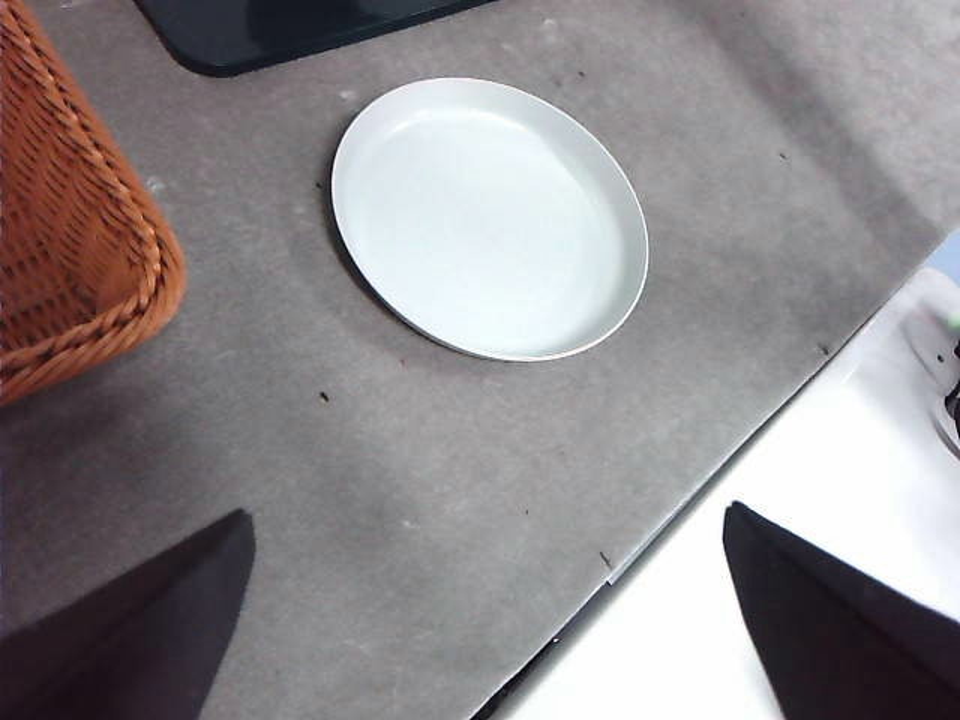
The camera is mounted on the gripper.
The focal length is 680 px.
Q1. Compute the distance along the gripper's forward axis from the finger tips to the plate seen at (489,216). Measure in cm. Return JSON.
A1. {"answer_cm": 29.8}

